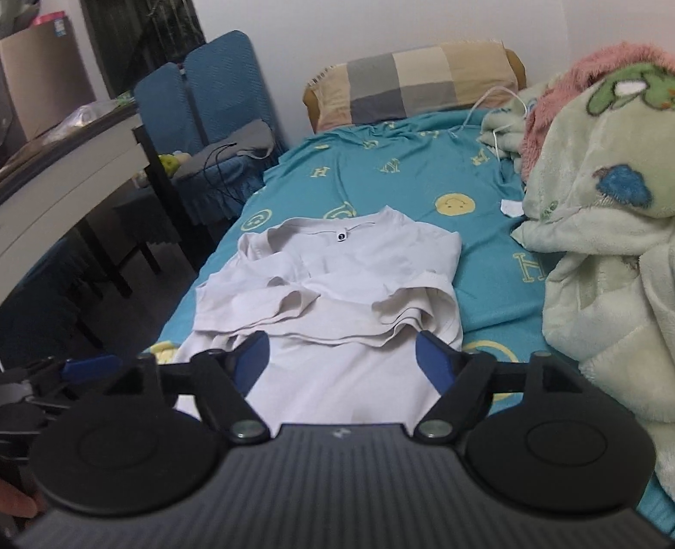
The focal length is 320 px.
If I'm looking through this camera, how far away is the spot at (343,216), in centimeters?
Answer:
About 55.6 cm.
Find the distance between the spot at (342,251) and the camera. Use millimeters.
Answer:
Depth: 451 mm.
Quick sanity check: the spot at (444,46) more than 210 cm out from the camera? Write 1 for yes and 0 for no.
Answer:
0
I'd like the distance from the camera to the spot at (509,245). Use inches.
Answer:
Somewhere near 15.8 in.
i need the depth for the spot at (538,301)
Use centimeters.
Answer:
That's 31.4 cm.
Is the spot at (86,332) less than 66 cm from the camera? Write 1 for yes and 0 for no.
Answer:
0
